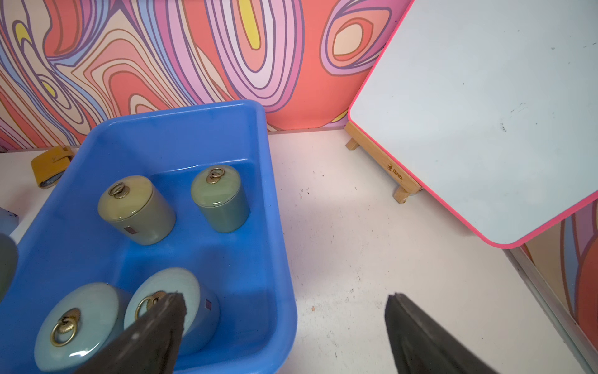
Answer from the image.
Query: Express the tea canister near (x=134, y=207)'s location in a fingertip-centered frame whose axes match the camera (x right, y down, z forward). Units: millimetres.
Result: (-235, -22, 221)
